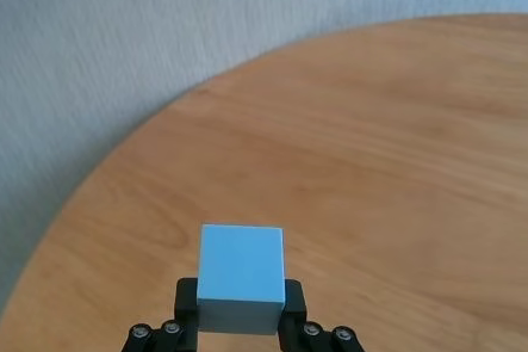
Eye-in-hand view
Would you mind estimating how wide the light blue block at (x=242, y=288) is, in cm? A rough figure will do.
3 cm
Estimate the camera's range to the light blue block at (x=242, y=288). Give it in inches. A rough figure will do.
Roughly 6 in.
